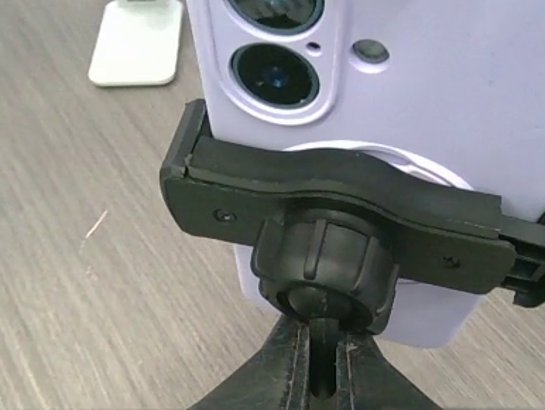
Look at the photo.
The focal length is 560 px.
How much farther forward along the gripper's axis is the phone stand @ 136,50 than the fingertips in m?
0.336 meters
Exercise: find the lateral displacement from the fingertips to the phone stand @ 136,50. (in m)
Left by 0.160 meters
